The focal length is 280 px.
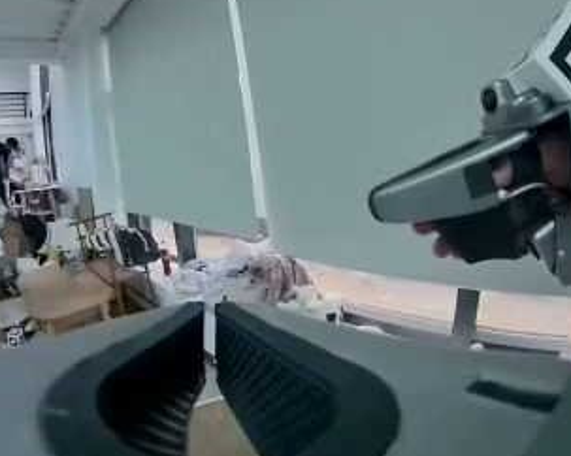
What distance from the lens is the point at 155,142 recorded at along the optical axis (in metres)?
1.795

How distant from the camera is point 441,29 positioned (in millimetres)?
721

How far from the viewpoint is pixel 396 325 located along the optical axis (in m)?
1.175

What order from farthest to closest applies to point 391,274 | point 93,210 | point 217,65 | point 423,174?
1. point 93,210
2. point 217,65
3. point 391,274
4. point 423,174

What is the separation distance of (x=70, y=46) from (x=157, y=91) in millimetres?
1977

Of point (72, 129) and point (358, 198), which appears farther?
point (72, 129)

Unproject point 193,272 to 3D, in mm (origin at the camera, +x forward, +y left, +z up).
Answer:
(1676, 543, -282)

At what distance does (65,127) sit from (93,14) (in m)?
1.719

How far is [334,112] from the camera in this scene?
1.015 metres

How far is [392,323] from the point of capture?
3.881 ft

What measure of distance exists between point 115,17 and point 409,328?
3.082m

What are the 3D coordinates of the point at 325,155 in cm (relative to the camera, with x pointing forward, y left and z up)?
(109.2, -15.8, 27.4)

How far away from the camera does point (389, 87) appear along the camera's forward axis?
0.879 meters

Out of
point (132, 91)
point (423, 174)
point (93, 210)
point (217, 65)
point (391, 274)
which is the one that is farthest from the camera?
point (93, 210)

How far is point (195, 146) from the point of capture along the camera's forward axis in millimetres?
1524

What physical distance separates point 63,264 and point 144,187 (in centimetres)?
92.2

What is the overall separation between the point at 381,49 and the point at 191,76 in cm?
107.3

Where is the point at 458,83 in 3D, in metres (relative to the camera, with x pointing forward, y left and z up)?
(0.757, -0.540, 0.394)

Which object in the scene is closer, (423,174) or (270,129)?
(423,174)

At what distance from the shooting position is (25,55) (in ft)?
6.682

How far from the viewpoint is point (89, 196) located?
2.478 m

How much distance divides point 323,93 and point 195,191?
96.4 cm

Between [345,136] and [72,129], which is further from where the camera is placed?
[72,129]
